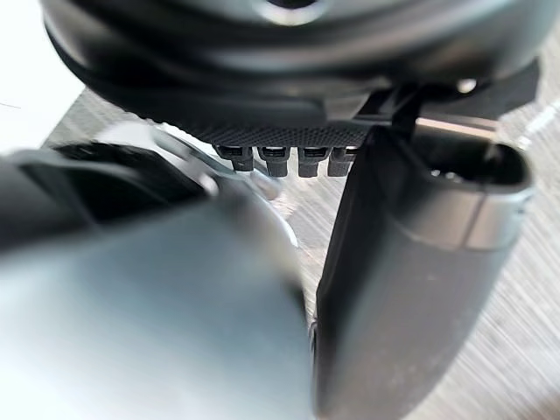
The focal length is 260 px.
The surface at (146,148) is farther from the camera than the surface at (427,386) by 12 centimeters.
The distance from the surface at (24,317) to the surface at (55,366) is 2 centimeters.
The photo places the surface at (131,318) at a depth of 10 centimeters.
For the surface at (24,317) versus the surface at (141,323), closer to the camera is the surface at (24,317).
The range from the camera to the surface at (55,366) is 8 centimeters.
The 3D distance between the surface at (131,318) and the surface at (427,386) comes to 10 centimeters.
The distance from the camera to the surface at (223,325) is 9 centimeters.
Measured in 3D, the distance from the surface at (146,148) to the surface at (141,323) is 14 centimeters.
